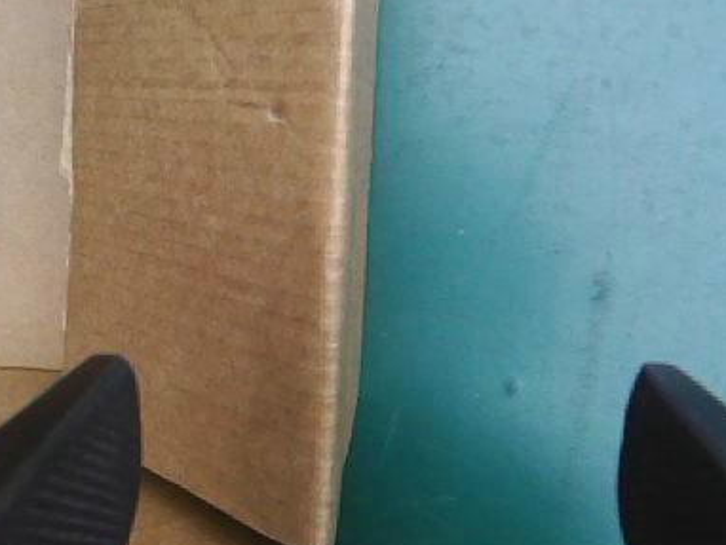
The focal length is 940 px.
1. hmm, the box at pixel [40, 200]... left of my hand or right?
left
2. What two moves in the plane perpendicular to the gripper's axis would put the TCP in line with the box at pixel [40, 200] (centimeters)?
9.6 centimeters left, then 2.8 centimeters down
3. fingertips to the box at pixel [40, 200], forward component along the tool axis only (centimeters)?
14.8 centimeters
